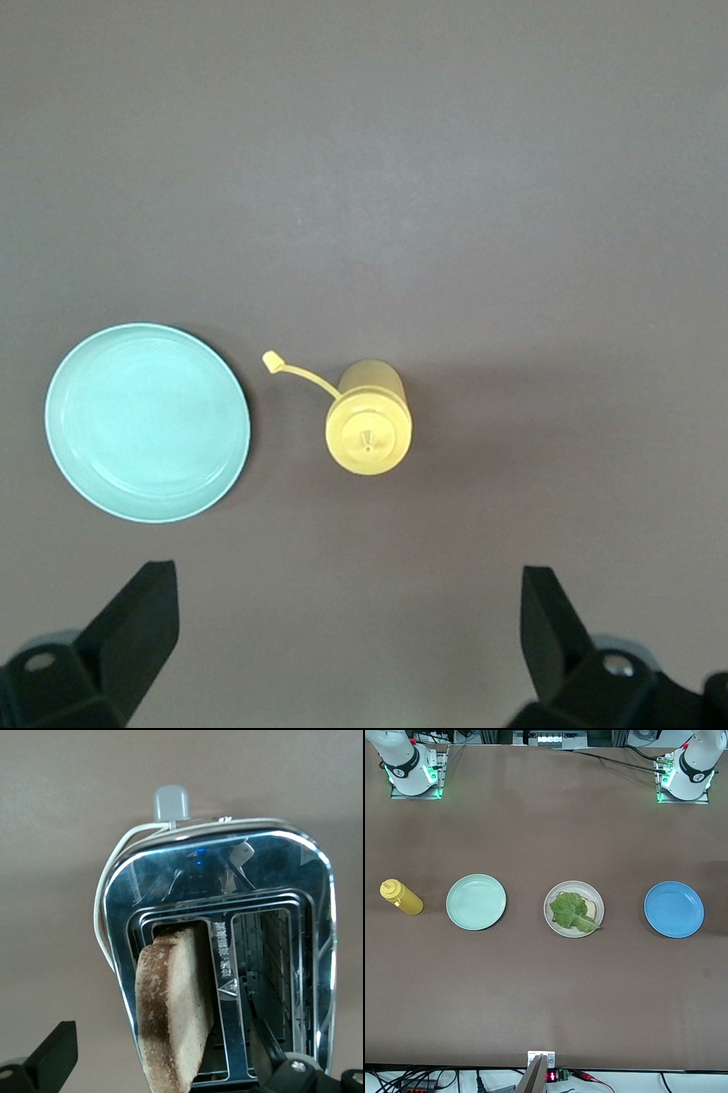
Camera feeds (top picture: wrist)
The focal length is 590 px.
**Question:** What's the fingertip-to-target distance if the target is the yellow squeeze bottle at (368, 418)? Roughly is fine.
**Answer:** The gap is 10 inches.

